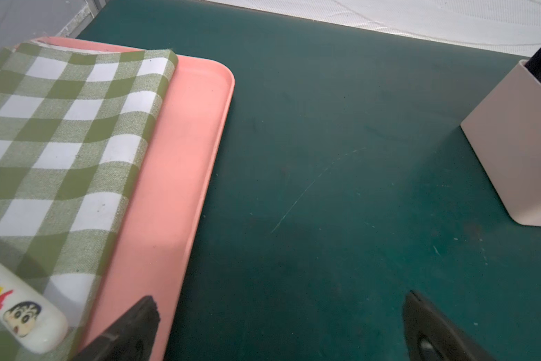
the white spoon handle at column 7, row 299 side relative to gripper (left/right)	left
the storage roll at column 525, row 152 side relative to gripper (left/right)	right
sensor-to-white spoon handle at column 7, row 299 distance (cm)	11.0
